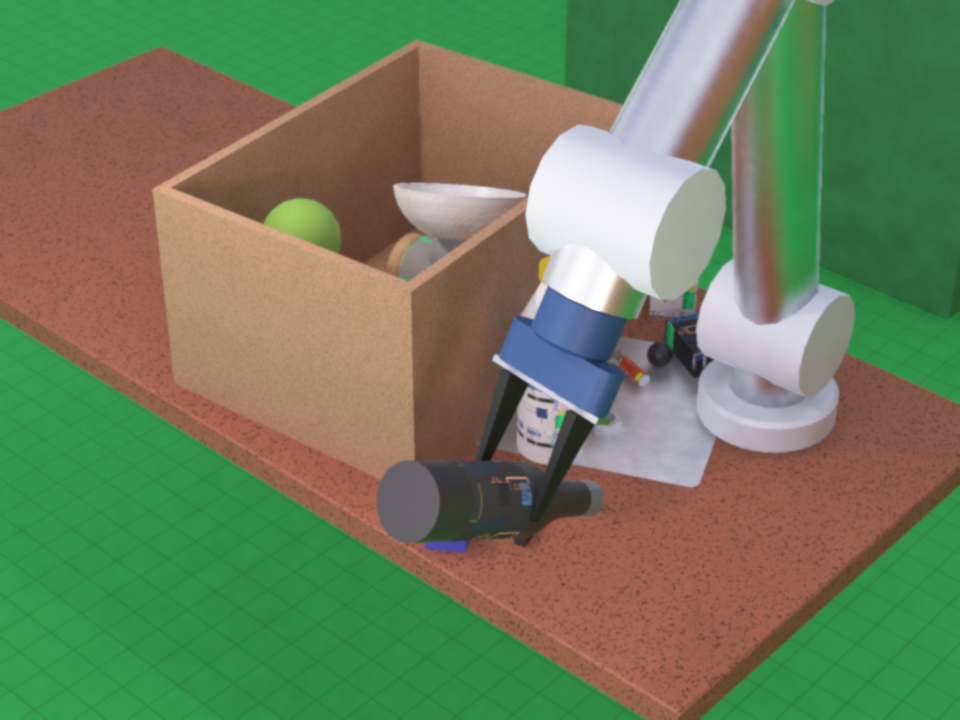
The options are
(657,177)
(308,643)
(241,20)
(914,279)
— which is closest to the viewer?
(657,177)

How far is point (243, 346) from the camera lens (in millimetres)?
1722

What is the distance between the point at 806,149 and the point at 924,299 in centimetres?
160.9

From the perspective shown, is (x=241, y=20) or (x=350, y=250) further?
(x=241, y=20)

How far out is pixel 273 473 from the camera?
1716mm

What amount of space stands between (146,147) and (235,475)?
2.162ft

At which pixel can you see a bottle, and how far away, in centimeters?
(474,500), 134.3 centimeters

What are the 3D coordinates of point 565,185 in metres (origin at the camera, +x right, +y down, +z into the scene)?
(0.062, -0.127, 1.336)

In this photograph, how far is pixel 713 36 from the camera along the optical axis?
1.366 meters

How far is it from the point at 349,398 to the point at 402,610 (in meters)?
0.872

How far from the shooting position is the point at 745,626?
5.027 feet

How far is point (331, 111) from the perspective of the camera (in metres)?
1.859

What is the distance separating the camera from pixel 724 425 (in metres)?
1.727

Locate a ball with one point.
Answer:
(659,354)

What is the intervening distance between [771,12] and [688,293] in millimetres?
548

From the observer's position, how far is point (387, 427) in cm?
165.1

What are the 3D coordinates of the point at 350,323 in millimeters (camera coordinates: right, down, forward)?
(-114, -32, 1614)

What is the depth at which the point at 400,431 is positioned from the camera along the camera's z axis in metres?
1.643

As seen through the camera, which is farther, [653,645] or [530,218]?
[653,645]
